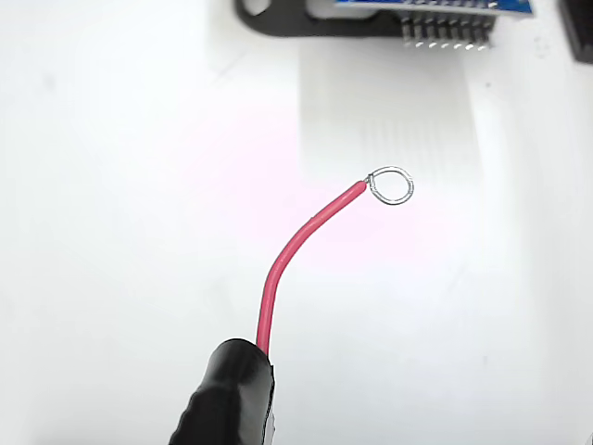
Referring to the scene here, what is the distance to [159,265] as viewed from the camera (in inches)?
11.33

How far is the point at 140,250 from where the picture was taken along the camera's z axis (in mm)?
291

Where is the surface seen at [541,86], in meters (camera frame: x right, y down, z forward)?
(0.128, -0.078, 0.330)

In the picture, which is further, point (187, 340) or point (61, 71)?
point (61, 71)

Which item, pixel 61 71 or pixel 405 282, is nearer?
pixel 405 282

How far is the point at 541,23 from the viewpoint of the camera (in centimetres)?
35.3

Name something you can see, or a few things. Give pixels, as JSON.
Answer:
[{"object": "black sleeve", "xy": [227, 394]}]

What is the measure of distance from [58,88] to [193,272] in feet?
0.481

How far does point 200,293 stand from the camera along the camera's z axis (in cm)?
28.2

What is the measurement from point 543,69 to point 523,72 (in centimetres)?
1.5

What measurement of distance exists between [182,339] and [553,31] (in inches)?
10.89

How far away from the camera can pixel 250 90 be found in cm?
33.0

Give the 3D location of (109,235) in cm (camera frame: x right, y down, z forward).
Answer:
(-9.8, 0.5, 29.4)

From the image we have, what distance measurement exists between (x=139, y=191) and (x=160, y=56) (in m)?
0.088

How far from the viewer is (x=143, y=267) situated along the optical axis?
0.943 ft

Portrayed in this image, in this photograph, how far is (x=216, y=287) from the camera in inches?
11.13

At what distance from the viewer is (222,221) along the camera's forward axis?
0.975ft
